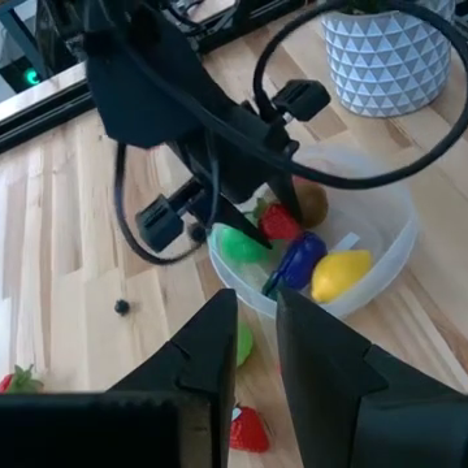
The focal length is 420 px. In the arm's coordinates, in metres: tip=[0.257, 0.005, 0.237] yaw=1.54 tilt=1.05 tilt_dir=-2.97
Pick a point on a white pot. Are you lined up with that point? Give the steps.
White pot: at (386, 55)
Where the gripper would land if it went straight down: below the image
Offset right in the image: about 0.101 m
Offset up in the image: about 0.347 m
Image right, in the arm's axes = (cos(yaw), sin(yaw)) = (cos(1.54), sin(1.54)) = (0.031, 1.000)
Image up, in the arm's axes = (-sin(yaw), cos(yaw)) = (-1.000, 0.031)
Move = offset right * image right + offset up * image up = 0.101 * (0.031, 1.000) + 0.347 * (-1.000, 0.031) = (-0.344, 0.112) m
New position = tip + move = (0.257, 0.005) + (-0.344, 0.112) = (-0.087, 0.117) m
Distance to move = sqrt((-0.344)^2 + 0.112^2) = 0.362 m
Lined up (within 0.02 m)? 0.362 >= 0.02, so no
